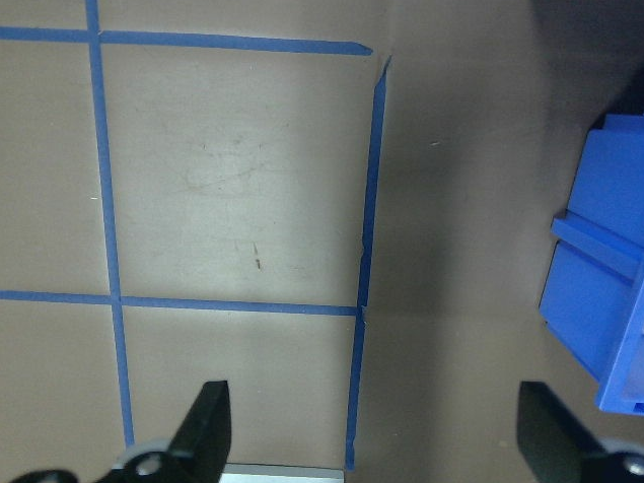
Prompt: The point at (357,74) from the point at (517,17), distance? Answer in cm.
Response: About 14 cm

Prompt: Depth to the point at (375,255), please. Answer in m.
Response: About 0.44 m

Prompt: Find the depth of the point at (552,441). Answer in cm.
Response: About 12 cm

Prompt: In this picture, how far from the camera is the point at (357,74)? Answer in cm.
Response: About 39 cm

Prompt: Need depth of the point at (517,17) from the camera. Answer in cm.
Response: About 38 cm

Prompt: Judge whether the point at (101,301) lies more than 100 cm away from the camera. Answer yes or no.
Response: No

